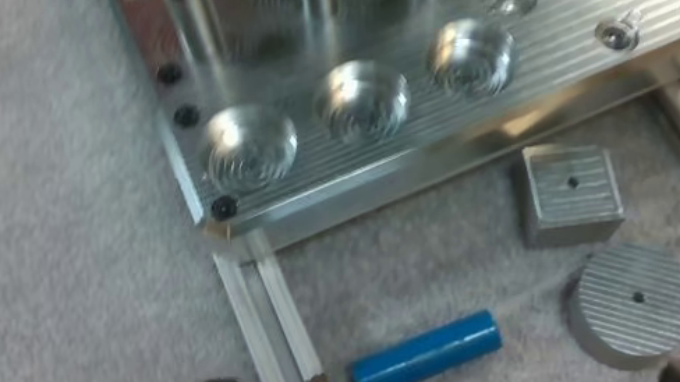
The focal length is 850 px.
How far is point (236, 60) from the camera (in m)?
0.368
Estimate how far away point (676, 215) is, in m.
0.407
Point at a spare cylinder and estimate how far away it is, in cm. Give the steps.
Position in the image: (425, 353)
Edge pixels: (416, 337), (432, 376)
Apparent span = sqrt((432 - 416)**2 + (376 - 337)**2) = 42 px
Physical span ~ 1.7 cm
Depth = focal length * physical span / apparent span = 850 * 1.7 / 42 = 34.4 cm
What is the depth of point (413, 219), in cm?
40.1
